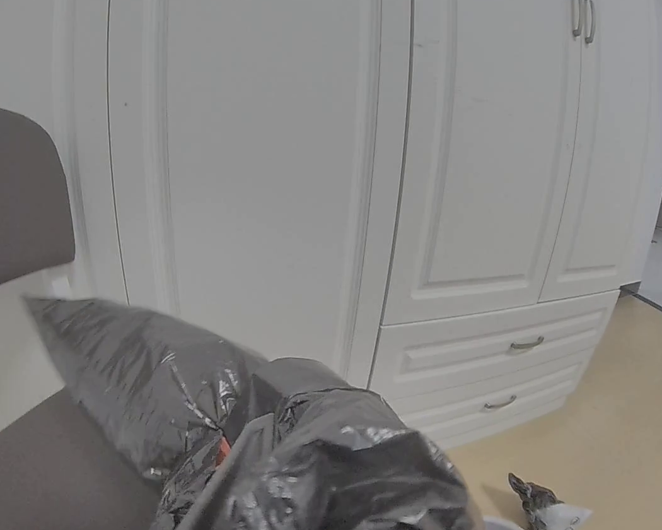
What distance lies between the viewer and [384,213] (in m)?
0.483

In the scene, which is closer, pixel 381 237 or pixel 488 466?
pixel 381 237

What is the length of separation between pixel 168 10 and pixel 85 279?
1.238ft

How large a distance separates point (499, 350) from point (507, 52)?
1.923 ft

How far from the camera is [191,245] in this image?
414 millimetres

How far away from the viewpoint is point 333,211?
17.97 inches

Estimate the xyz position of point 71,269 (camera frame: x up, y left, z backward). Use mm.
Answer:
(-8, 362, -371)

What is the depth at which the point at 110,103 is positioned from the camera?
0.315 meters

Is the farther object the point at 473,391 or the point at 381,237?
the point at 473,391

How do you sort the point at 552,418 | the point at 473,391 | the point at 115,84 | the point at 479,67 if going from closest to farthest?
the point at 115,84
the point at 479,67
the point at 473,391
the point at 552,418

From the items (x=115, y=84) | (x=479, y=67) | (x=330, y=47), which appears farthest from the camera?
(x=479, y=67)

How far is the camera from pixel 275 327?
500 mm

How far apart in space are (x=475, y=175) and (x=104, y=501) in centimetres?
63.8

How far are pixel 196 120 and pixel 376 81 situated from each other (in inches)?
9.59

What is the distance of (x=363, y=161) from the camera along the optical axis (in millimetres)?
442

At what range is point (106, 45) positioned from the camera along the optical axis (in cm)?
28.6

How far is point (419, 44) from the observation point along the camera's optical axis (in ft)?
1.323

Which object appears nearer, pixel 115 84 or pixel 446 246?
pixel 115 84

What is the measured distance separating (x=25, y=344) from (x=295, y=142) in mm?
523

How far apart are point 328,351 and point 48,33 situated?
0.625 meters

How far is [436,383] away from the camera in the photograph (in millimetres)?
667

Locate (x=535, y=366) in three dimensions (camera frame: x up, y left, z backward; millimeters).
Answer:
(-263, -538, -775)

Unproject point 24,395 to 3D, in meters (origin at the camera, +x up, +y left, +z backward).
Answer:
(-0.241, 0.530, -0.400)
